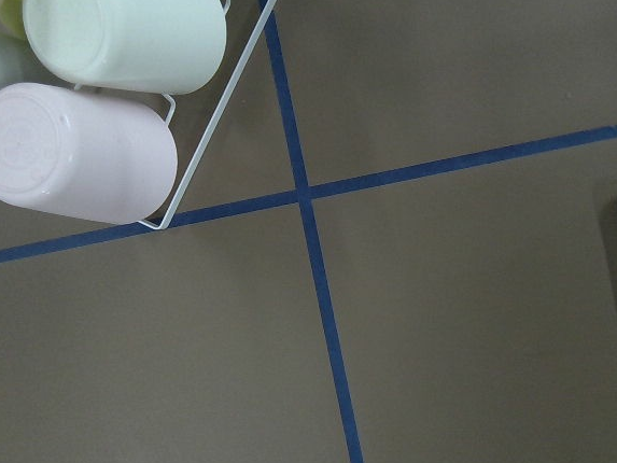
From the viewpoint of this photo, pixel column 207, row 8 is 0.276 meters away.
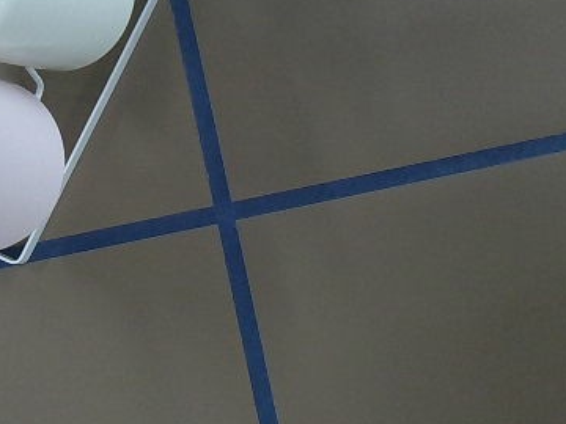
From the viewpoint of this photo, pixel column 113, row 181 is 0.389 meters away.
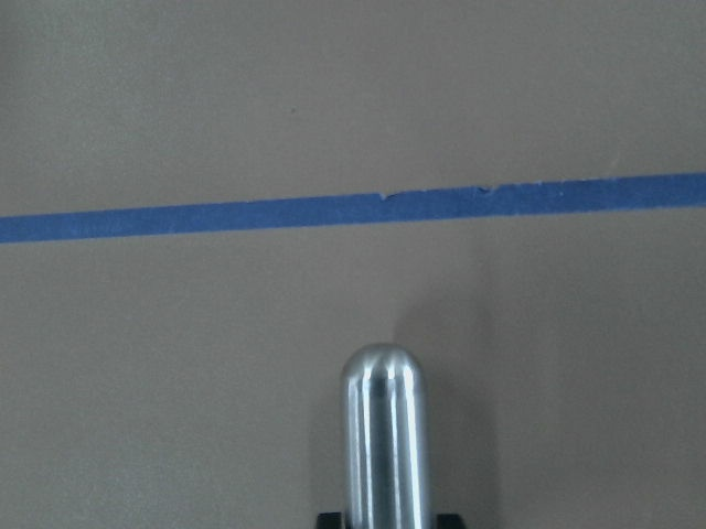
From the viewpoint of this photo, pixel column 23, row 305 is 0.193 meters away.
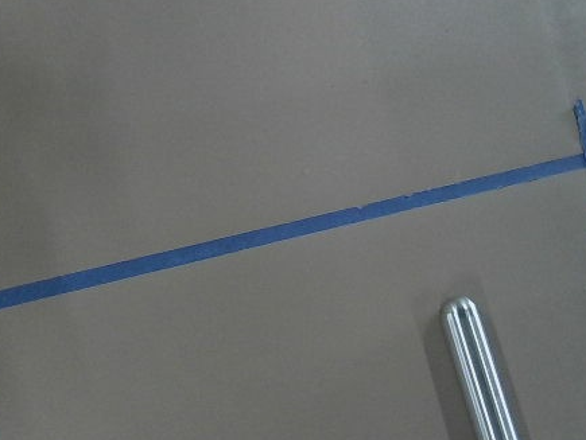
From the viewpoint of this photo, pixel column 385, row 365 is 0.374 meters away.
